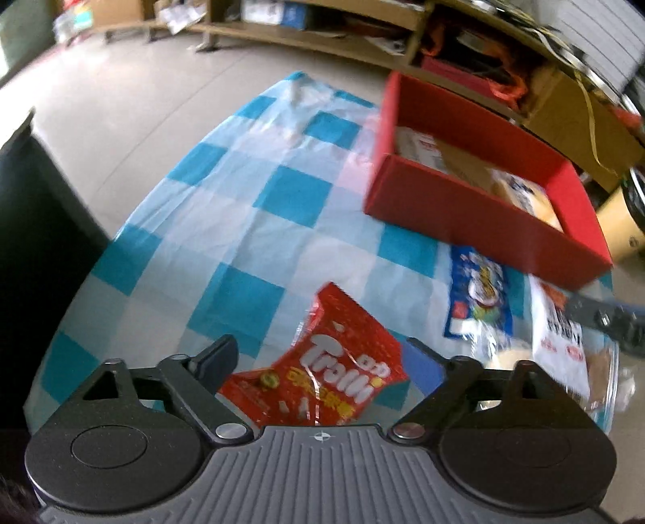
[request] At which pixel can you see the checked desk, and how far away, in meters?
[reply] [226, 226], 0.234 metres
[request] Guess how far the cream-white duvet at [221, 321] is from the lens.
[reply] No cream-white duvet visible.
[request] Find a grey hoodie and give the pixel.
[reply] No grey hoodie in view.
